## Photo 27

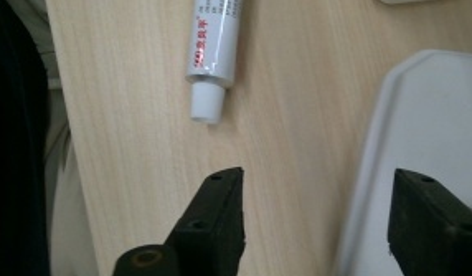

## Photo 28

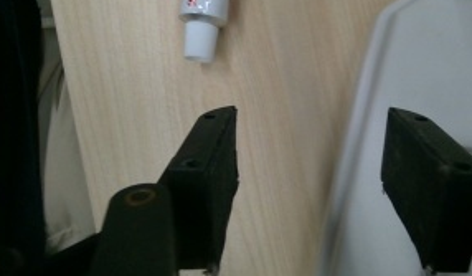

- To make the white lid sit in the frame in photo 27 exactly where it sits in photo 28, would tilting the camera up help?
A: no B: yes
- A
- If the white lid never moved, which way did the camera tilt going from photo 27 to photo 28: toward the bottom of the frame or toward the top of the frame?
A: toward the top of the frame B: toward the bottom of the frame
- B
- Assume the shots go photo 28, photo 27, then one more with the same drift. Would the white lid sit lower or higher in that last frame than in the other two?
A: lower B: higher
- A
